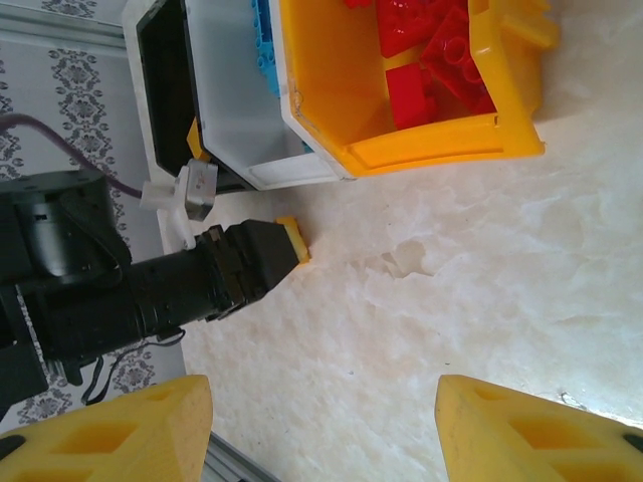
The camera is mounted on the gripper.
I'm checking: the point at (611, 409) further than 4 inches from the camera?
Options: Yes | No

Yes

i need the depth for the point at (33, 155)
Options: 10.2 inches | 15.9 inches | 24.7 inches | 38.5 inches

24.7 inches

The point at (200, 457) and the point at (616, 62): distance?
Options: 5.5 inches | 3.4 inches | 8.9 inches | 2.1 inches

8.9 inches

